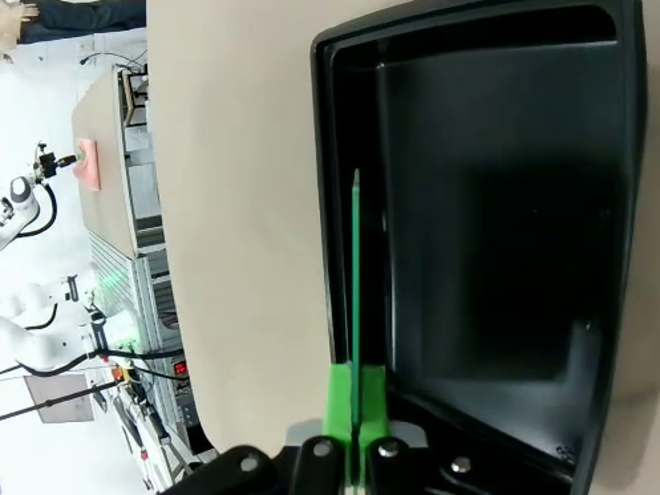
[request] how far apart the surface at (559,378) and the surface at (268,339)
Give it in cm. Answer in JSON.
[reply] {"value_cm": 23.5}
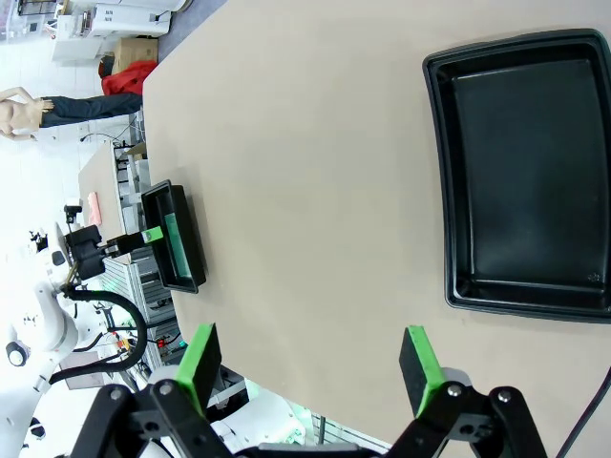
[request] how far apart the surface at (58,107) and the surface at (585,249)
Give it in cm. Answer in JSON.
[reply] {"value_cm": 294.3}
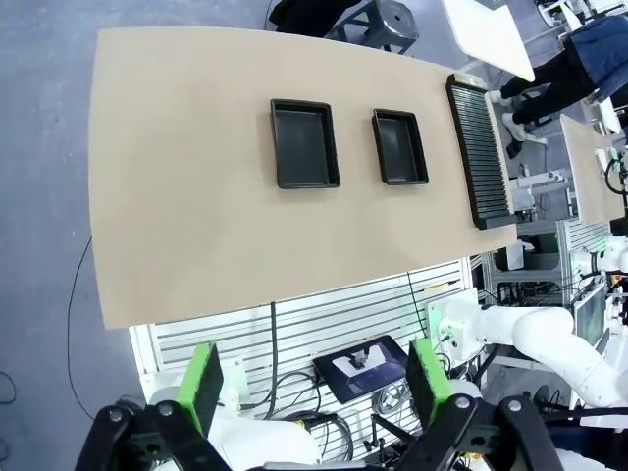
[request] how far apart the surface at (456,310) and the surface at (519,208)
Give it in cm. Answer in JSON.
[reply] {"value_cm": 190.8}
